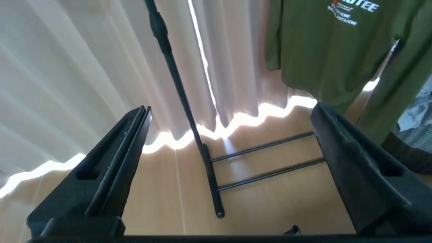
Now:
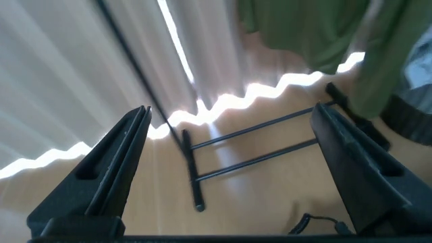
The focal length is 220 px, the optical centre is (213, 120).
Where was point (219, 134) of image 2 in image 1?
[234, 149]
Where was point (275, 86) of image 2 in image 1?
[284, 107]
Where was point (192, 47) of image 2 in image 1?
[219, 77]
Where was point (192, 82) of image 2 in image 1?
[215, 104]
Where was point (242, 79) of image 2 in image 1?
[257, 102]
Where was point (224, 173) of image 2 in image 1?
[241, 185]
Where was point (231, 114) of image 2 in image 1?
[244, 130]
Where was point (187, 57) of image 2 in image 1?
[214, 84]
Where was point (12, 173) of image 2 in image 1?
[42, 174]
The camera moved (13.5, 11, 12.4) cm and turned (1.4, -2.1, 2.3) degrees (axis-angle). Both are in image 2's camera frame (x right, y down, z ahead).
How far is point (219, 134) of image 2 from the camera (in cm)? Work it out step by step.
Same point in image 1: (234, 149)
Lens distortion: small
With the camera's turn undone = (234, 149) rotated by (-1.4, 2.1, -2.3) degrees = (244, 154)
Disparity in x = 244 - 219 = 25 px
Pixels from centre = 244 - 213 = 31 px
Depth = (focal length * move right - pixels from centre * move ahead) / disparity = (220 * 13.5 - 31 * 12.4) / 25 = (2970 - 384.4) / 25 = 2585.6 / 25 = 103.4 cm
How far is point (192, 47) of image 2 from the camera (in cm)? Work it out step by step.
Same point in image 1: (219, 77)
Lens distortion: small
With the camera's turn undone = (219, 77) rotated by (-1.4, 2.1, -2.3) degrees = (225, 82)
Disparity in y = 82 - 47 = 35 px
Pixels from centre = 82 - 120 = -38 px
Depth = (focal length * move down - pixels from centre * move ahead) / disparity = (220 * 11 - (-38) * 12.4) / 35 = (2420 - (-471.2)) / 35 = 2891.2 / 35 = 82.6 cm
